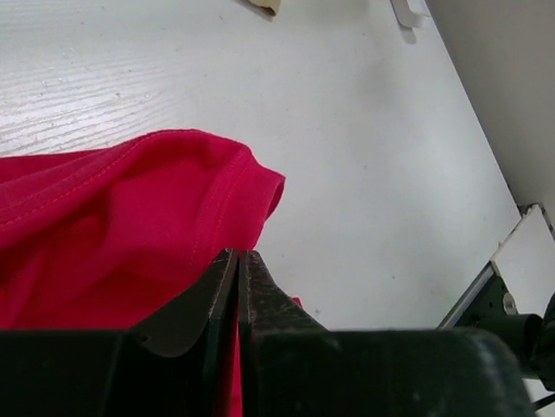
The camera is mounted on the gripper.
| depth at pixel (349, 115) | 432 mm |
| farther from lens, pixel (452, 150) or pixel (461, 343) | Pixel (452, 150) |
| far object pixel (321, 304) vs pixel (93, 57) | Pixel (321, 304) |
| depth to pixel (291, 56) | 398 mm |
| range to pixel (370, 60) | 479 mm |
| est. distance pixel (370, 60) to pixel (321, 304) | 283 mm |
